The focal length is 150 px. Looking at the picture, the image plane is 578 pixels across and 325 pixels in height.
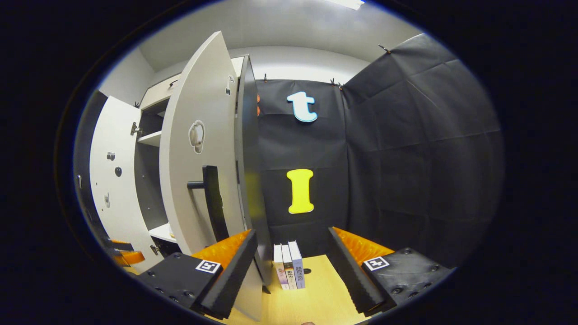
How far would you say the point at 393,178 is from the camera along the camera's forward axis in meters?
0.601

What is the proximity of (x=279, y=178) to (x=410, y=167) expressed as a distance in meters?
0.725

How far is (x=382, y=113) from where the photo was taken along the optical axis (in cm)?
63.7

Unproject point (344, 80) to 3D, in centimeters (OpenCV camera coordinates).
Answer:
(50.7, -90.5, 104.7)

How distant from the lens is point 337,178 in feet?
3.055

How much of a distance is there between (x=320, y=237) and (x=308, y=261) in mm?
262

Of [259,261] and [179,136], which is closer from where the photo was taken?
[179,136]

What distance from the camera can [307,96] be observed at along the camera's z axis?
939 millimetres

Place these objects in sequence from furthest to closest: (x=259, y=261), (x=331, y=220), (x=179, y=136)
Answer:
(x=331, y=220) → (x=259, y=261) → (x=179, y=136)

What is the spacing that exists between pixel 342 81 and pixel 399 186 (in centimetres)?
109.7

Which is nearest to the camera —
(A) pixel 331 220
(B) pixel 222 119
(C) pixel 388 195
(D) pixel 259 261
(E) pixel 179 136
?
(E) pixel 179 136

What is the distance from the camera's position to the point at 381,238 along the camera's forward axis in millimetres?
622

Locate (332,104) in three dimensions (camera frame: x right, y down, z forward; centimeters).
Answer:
(32.2, -53.7, 96.9)

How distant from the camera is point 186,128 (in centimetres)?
13.7

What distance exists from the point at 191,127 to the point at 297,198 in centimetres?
80.5

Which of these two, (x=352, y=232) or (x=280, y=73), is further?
(x=280, y=73)

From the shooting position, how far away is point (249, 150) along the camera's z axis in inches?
16.91

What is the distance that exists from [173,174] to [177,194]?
0.078 ft

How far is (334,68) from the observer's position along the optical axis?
106.6 cm

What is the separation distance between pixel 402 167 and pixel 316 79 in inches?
40.53

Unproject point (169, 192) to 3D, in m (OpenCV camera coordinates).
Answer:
(-0.119, 0.029, 0.103)

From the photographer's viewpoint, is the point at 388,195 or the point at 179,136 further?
the point at 388,195

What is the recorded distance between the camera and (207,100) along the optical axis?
18.8 cm
